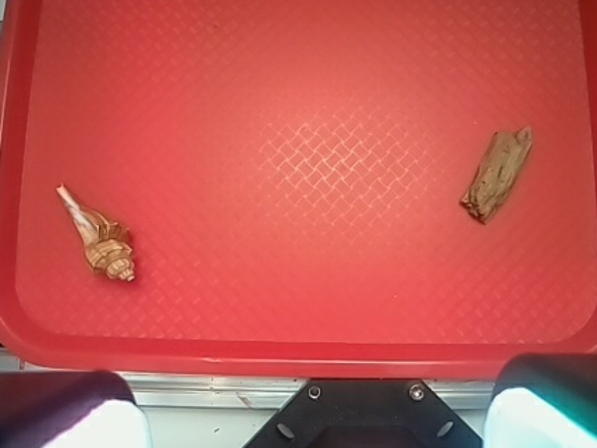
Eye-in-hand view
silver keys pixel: Not in frame
viewer distance to the point at column 412, row 198: 11 in
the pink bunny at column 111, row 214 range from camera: Not in this picture
the shell at column 98, row 237 z distance from camera: 11 in
